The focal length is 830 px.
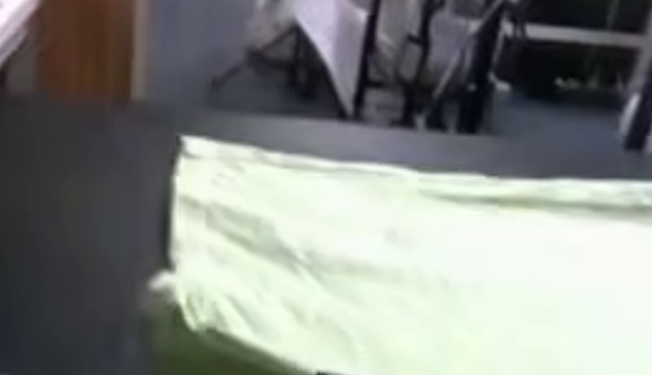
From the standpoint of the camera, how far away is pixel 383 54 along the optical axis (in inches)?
144.41

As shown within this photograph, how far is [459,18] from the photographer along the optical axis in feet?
14.116

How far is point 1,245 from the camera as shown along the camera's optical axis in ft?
1.220

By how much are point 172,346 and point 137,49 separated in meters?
0.799

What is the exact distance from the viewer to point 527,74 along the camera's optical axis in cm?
421.1

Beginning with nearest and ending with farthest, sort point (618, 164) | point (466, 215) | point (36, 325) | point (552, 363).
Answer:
point (36, 325), point (552, 363), point (466, 215), point (618, 164)

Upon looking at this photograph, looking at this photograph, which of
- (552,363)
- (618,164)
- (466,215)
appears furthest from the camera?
(618,164)

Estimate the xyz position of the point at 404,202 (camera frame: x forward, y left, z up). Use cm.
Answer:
(49.6, -4.1, -0.9)

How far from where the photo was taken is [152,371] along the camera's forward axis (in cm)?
30.7

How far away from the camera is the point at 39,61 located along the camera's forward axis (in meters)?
1.146

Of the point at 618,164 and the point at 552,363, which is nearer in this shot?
the point at 552,363

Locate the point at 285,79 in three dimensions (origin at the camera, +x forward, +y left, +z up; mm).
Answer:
(3649, 188, 467)

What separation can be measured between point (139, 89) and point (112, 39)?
0.247 feet

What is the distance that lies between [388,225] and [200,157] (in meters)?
0.119

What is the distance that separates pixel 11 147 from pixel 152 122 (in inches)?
4.24

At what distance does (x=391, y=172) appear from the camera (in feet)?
1.750

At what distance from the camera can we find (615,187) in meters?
0.554

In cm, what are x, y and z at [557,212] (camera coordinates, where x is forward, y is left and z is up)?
(52.0, -12.9, -1.5)

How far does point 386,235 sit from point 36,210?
0.184 metres

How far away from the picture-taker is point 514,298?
414 millimetres

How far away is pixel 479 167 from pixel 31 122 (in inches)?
11.62

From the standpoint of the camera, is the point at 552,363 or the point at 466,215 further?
the point at 466,215
